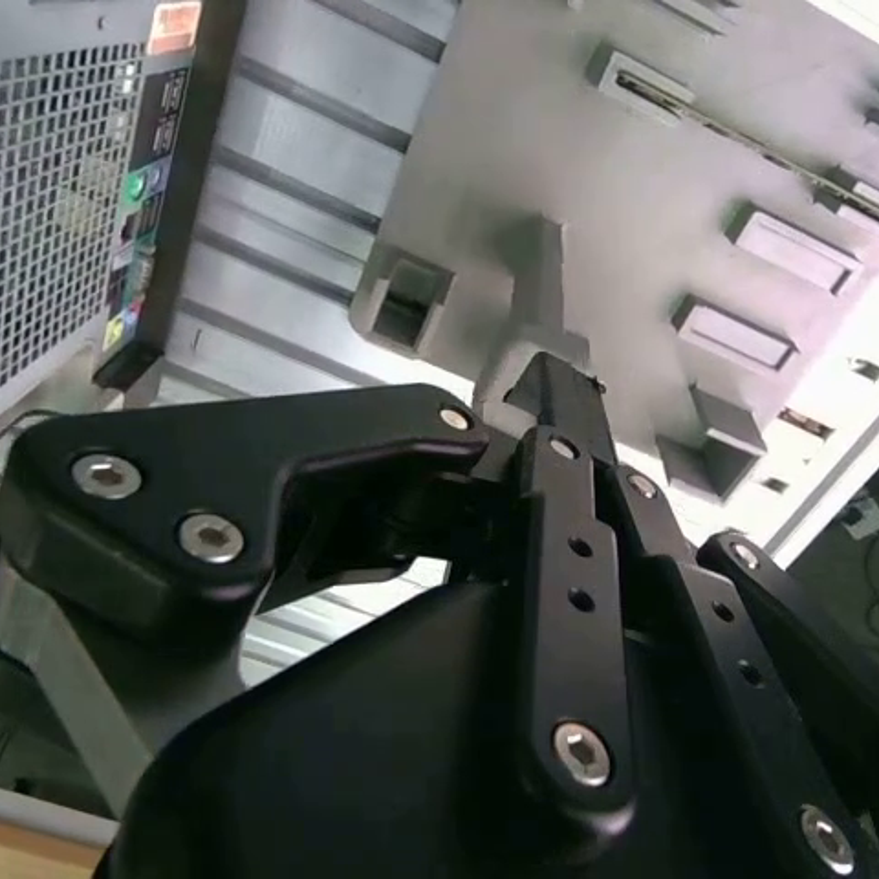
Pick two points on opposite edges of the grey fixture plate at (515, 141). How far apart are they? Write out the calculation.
True size ≈ 21.5 cm
Opposite edges: (428, 103), (870, 286)
Size in the image = √((870 − 428)² + (286 − 103)²) = 478 px
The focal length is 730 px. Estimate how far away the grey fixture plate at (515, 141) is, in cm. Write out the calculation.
Distance = focal length × true size / size in the image = 730 × 21.5 / 478 = 32.8 cm
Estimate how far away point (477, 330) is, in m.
0.355
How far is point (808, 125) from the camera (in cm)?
29.9
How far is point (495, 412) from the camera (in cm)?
14.1
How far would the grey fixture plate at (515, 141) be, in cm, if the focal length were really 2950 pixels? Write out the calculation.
Distance = focal length × true size / size in the image = 2950 × 21.5 / 478 = 132.7 cm
